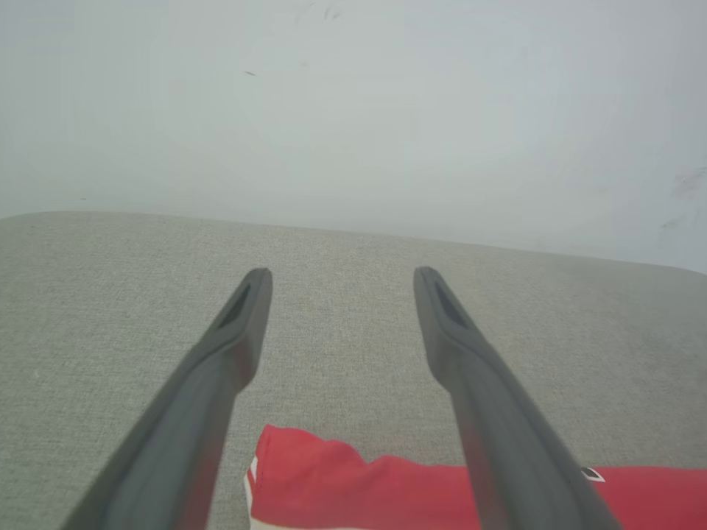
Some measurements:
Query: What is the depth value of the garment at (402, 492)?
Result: 0.185 m
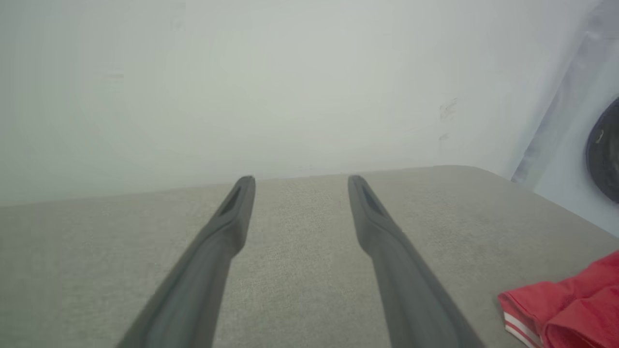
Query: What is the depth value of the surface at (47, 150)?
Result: 0.436 m
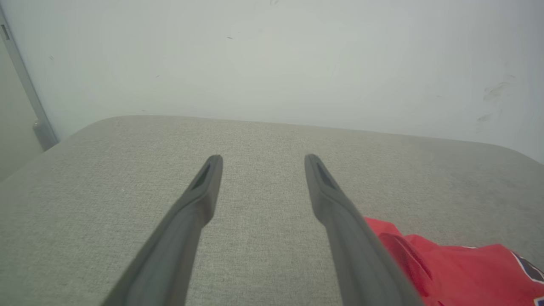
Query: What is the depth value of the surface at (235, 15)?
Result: 0.523 m
